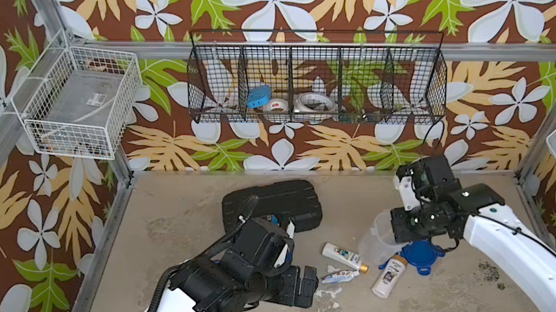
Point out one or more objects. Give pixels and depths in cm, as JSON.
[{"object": "black wire basket back", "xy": [370, 77], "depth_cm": 99.0}, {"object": "blue tape roll in basket", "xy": [259, 96], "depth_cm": 97.5}, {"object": "white tape roll in basket", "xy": [312, 99], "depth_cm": 100.3}, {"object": "white wire basket", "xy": [80, 102], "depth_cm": 87.1}]
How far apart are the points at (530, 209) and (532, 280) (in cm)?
78.4
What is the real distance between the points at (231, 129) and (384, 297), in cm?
60.5
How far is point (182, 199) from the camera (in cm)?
117.3
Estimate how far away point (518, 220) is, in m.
0.58
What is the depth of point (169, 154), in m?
1.23
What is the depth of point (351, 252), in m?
1.03
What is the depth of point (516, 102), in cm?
108.3
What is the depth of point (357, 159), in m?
1.24
